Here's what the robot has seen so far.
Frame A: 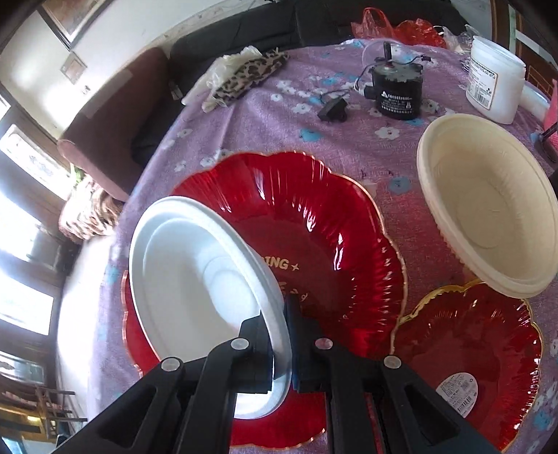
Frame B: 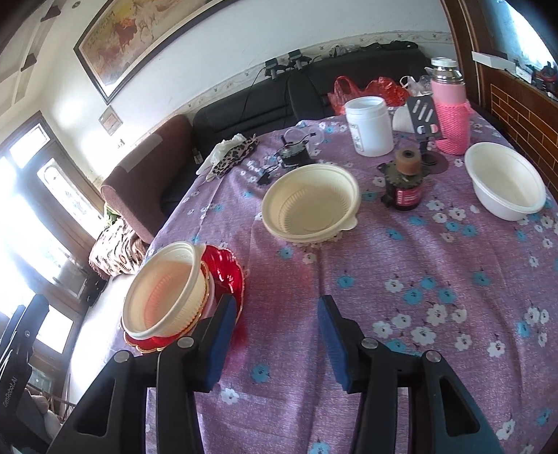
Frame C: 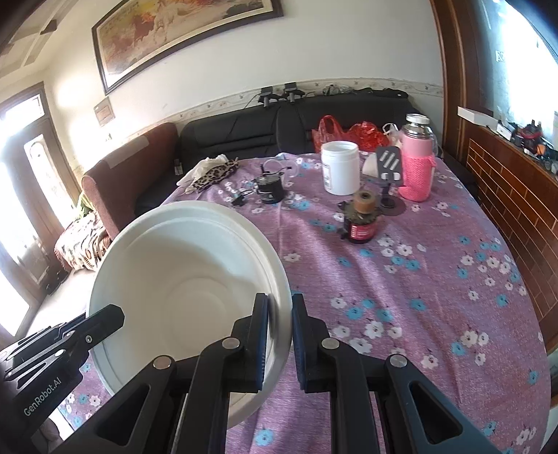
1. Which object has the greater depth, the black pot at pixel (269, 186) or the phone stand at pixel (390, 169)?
The black pot is the farther one.
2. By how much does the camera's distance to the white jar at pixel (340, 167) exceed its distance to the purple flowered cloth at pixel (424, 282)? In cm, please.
About 17.7 centimetres further away.
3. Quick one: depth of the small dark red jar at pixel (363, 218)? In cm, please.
The camera is 33.4 centimetres from the small dark red jar at pixel (363, 218).
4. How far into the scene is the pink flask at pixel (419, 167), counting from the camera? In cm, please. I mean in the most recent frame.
The camera is 37.6 centimetres from the pink flask at pixel (419, 167).
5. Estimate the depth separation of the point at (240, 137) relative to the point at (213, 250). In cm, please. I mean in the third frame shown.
About 134.2 centimetres further away.
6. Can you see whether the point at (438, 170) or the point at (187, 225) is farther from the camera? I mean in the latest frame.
The point at (438, 170) is farther.
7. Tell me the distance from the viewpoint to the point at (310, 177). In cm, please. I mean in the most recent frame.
58.6 centimetres, roughly.
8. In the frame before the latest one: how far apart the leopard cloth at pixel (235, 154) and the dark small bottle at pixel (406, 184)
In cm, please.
Somewhere around 50.2 centimetres.
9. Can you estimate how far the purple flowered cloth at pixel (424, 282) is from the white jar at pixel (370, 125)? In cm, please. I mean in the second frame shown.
Looks like 28.8 centimetres.
